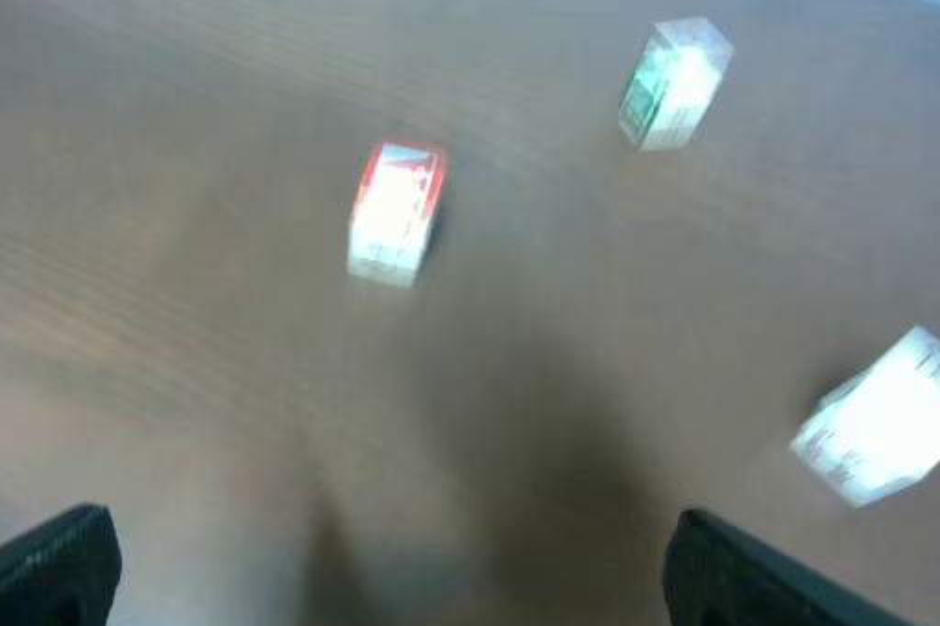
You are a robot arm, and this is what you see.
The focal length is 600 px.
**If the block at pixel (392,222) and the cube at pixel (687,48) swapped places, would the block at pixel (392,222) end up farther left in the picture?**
no

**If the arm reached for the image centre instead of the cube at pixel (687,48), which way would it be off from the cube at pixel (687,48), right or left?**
left

